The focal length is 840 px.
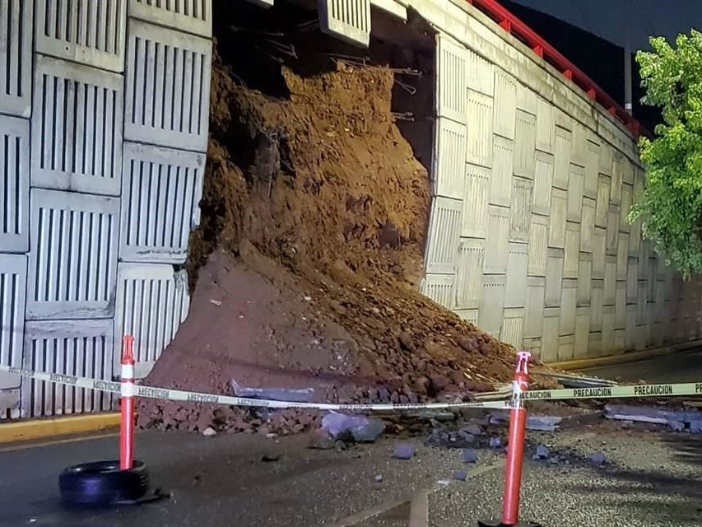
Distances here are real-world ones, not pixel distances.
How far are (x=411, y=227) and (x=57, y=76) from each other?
7.37 meters

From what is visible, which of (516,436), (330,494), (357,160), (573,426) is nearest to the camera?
(516,436)

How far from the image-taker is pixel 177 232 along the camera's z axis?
10013 millimetres

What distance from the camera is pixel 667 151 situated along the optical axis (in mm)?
15454

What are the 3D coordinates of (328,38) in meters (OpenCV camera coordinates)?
(-0.37, -3.72, 13.81)

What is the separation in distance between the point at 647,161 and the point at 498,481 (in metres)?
11.1

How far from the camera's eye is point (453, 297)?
596 inches

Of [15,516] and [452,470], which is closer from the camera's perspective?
[15,516]

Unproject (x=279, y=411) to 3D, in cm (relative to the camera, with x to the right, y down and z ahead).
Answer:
(-78, 161, 908)

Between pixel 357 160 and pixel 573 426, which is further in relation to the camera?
pixel 357 160

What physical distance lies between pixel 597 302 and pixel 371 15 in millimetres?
10924

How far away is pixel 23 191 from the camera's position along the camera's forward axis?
8352 millimetres

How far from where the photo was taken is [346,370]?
981 centimetres

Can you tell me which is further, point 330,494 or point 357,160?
point 357,160

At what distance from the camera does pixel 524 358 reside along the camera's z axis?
5.06m

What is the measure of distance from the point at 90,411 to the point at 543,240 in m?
11.9

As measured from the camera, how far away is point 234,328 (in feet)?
32.8

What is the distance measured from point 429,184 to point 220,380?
261 inches

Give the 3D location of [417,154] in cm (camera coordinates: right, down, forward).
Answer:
(120, -196, 1503)

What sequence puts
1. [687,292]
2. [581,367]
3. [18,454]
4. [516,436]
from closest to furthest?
[516,436] → [18,454] → [581,367] → [687,292]

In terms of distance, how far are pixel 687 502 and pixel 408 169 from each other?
30.0 feet

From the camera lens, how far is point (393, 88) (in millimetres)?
15326

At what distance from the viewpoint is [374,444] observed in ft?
27.2
